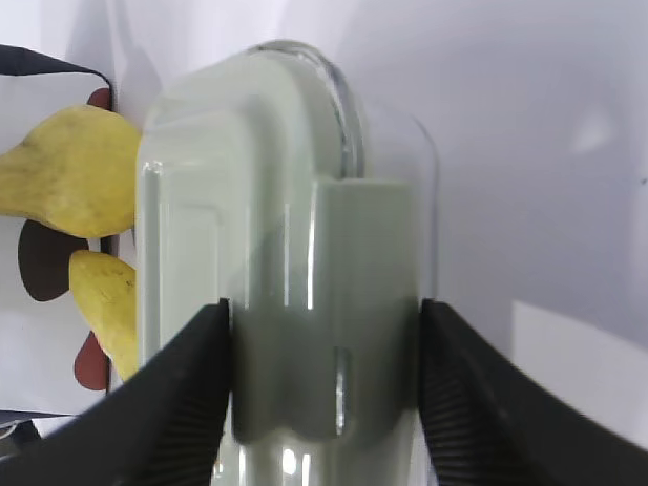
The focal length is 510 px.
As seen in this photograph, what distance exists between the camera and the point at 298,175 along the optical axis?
0.103 m

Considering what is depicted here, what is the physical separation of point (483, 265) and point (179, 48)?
21.9 cm

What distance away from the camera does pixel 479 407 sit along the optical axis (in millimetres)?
79

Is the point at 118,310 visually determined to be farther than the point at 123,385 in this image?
Yes

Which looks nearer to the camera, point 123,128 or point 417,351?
point 417,351

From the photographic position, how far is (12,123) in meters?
0.332

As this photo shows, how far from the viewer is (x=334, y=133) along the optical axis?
106mm

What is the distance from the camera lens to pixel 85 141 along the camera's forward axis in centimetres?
28.1

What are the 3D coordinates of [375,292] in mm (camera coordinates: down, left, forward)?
(10, -10, 102)

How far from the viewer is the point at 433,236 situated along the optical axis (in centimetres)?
16.1

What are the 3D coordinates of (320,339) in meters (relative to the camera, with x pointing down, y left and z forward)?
(0.019, 0.001, 0.101)

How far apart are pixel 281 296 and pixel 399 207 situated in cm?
3.0

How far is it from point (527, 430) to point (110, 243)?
346 mm

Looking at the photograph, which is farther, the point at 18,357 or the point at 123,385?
the point at 18,357

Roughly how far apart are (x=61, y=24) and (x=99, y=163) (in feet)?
0.837

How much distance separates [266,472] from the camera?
10.9 cm

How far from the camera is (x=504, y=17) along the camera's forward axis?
0.139 metres

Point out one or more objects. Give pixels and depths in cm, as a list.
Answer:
- lunch box (274,235): 10.7 cm
